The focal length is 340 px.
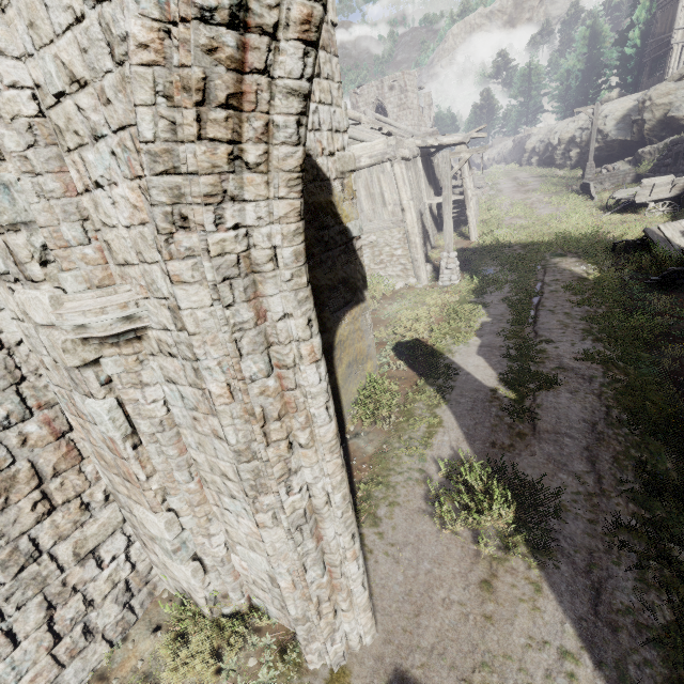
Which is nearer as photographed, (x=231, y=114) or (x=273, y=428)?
(x=231, y=114)

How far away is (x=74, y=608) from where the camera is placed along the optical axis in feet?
15.0

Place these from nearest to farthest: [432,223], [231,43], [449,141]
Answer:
[231,43]
[449,141]
[432,223]

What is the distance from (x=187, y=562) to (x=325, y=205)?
6.06 metres

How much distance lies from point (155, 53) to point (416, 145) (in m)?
17.8

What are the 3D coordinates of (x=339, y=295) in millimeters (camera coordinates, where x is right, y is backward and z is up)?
(-56, -7152, 972)

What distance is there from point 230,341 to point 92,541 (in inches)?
169

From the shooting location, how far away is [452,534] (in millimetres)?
5320

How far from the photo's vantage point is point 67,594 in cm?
448

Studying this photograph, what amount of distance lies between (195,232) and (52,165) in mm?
1583

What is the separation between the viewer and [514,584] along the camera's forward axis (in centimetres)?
462

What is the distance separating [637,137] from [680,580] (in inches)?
1274

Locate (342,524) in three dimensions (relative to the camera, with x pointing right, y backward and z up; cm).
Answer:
(1, -346, -185)

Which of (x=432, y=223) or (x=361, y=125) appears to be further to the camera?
(x=432, y=223)

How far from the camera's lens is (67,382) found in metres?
3.72

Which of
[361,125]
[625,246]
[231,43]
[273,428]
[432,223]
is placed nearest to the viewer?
[231,43]

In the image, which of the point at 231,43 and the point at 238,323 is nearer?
the point at 231,43

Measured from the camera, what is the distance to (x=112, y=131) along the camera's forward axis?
2.37m

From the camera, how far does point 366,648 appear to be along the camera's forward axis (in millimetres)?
4332

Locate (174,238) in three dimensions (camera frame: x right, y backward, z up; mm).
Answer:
(-1078, -2205, 665)

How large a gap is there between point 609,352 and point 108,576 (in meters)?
10.7

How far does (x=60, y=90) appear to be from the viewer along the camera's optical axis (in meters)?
2.41

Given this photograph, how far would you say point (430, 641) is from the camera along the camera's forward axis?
4266 mm
